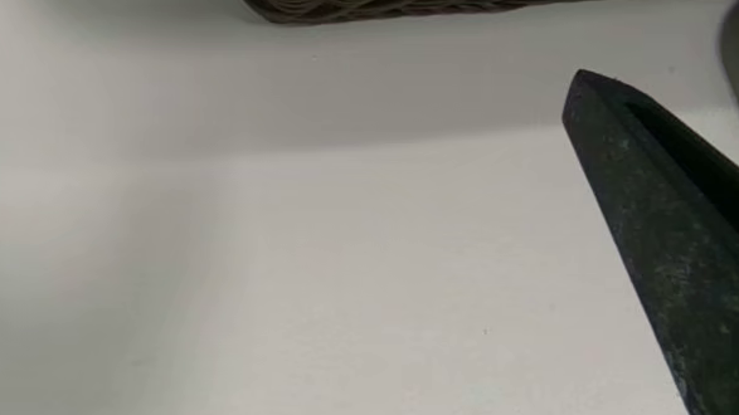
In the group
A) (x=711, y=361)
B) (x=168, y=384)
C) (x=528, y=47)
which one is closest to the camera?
(x=711, y=361)

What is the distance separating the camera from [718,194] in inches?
3.98

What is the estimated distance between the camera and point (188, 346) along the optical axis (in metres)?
0.26

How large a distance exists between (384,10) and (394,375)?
122mm

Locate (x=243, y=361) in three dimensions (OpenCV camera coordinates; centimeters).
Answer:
(-4.0, 4.8, 25.8)

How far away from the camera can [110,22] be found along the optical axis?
0.952 feet

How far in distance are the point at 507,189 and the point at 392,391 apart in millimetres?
77

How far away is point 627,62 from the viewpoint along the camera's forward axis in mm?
306

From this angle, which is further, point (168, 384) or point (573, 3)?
point (573, 3)

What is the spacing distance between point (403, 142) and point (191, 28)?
8.8 centimetres

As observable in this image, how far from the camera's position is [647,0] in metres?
0.32

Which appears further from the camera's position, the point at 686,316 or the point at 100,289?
the point at 100,289

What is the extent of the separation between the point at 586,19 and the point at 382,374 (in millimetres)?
148

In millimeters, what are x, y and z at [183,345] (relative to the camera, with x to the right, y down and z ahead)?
(-59, 44, 257)

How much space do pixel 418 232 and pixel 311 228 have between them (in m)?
0.04

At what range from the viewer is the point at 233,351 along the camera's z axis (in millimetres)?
258

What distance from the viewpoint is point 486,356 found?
0.27 m

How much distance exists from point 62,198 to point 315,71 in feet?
0.33

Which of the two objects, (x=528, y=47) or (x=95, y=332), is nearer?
(x=95, y=332)

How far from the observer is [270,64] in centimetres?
29.1

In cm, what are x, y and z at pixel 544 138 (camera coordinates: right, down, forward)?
(5.7, -2.4, 29.3)

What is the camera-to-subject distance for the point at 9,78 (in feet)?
0.91

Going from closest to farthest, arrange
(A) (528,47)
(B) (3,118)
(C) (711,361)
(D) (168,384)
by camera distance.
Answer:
(C) (711,361) → (D) (168,384) → (B) (3,118) → (A) (528,47)
